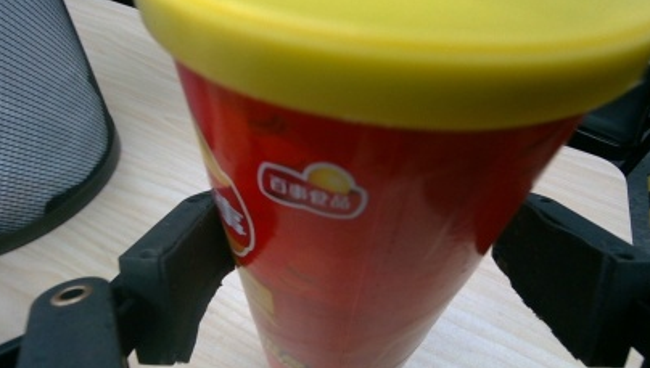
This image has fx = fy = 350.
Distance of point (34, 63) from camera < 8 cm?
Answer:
No
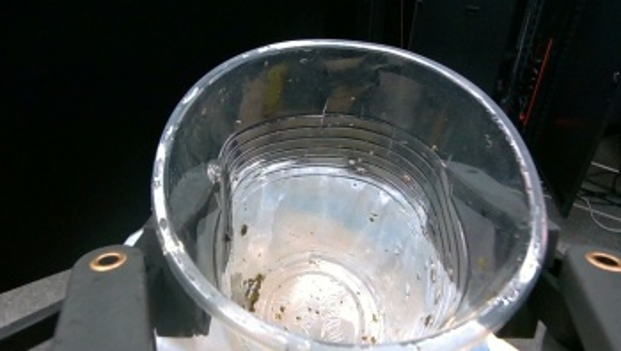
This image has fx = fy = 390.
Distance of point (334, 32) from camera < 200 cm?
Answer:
Yes
